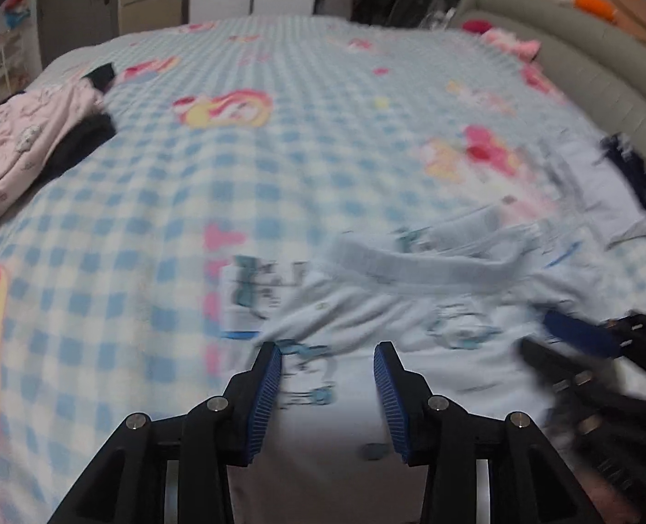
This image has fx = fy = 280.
Q: Which one is more in the foreground, point (171, 163) or the pale blue garment located at (378, 312)? Reply in plain English.
A: Point (171, 163) and the pale blue garment located at (378, 312) differ in depth, and the closer of them is the pale blue garment located at (378, 312).
Q: Which object has the greater depth, the bed located at (148, 230) or point (261, 386)? Reply in plain English.
A: Looking at the bed located at (148, 230) and point (261, 386), the one further back is the bed located at (148, 230).
Q: What's farther from the viewpoint: point (200, 442) or point (307, 379)? Reply in plain English.
A: Seen from the camera, of point (200, 442) and point (307, 379) the further one is point (307, 379).
